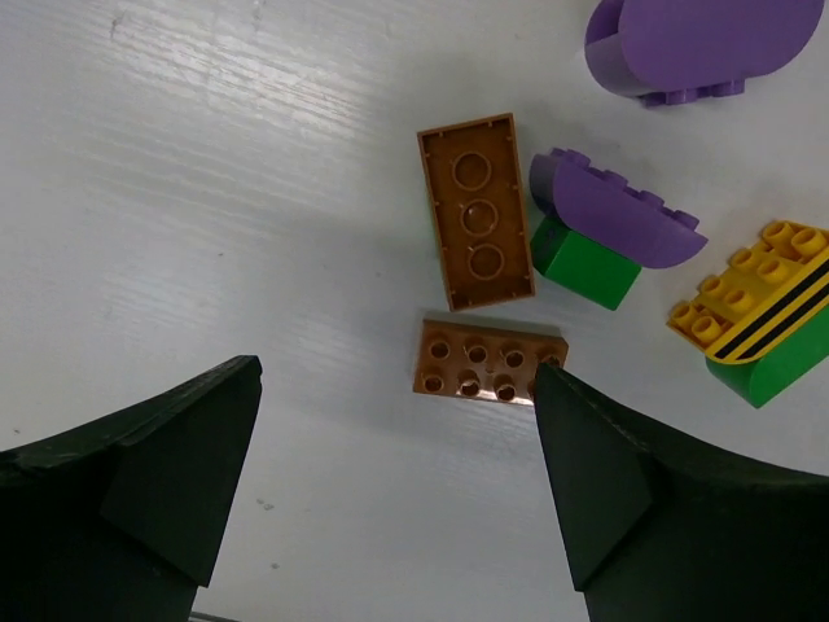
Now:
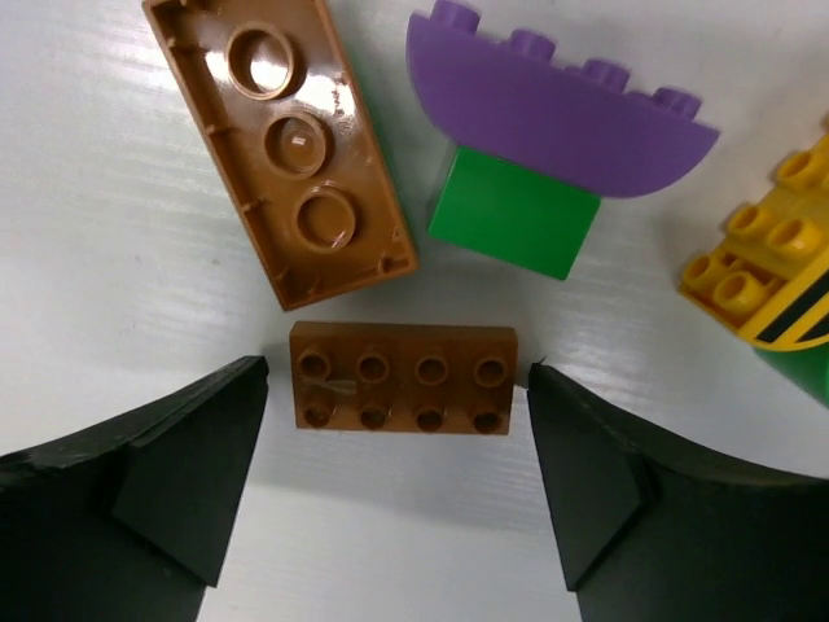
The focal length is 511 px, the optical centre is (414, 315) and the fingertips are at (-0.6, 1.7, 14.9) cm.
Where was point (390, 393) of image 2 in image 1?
[485, 372]
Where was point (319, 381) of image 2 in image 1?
[440, 361]
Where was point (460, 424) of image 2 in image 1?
[523, 397]
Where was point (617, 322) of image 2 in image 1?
[628, 340]
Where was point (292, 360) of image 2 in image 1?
[422, 345]
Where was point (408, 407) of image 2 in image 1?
[494, 383]
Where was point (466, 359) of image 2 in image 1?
[537, 355]
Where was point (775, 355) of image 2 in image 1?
[721, 366]
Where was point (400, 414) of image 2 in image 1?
[488, 387]
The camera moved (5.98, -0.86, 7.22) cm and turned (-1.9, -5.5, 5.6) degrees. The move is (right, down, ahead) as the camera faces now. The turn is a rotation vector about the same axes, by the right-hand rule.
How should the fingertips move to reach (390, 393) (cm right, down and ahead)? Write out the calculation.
Same point in image 1: (485, 372)
Lens distortion: small
Corrected for the turn = (485, 372) rotated by (1.9, 5.5, -5.6) degrees = (540, 346)
Shift in x = 540 - 390 = 150 px
Pixels from centre = 540 - 414 = 126 px
Depth = (focal length * move right - pixels from centre * move ahead) / shift = (511 * 5.98 - 126 * 7.22) / 150 = (3055.78 - 909.72) / 150 = 2146.06 / 150 = 14.3 cm
Right of the camera = (x - centre x) * depth / focal length = (390 - 414) * 14.3 / 511 = -0.7 cm
Down from the camera = (y - centre y) * depth / focal length = (393 - 315) * 14.3 / 511 = 2.2 cm
From the fingertips = (right, down, depth) - fingertips = (-0.7, 2.2, 14.3) - (-0.6, 1.7, 14.9) = (-0.1, 0.5, -0.6) cm
Between the fingers? yes
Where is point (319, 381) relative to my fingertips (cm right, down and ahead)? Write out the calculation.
Same point in image 1: (440, 361)
Lens distortion: small
Corrected for the turn = (440, 361) rotated by (1.9, 5.5, -5.6) degrees = (493, 339)
Shift in x = 493 - 319 = 174 px
Pixels from centre = 493 - 414 = 79 px
Depth = (focal length * move right - pixels from centre * move ahead) / shift = (511 * 5.98 - 79 * 7.22) / 174 = (3055.78 - 570.38) / 174 = 2485.4 / 174 = 14.3 cm
Right of the camera = (x - centre x) * depth / focal length = (319 - 414) * 14.3 / 511 = -2.7 cm
Down from the camera = (y - centre y) * depth / focal length = (381 - 315) * 14.3 / 511 = 1.8 cm
From the fingertips = (right, down, depth) - fingertips = (-2.7, 1.8, 14.3) - (-0.6, 1.7, 14.9) = (-2.1, 0.1, -0.6) cm
Between the fingers? maybe
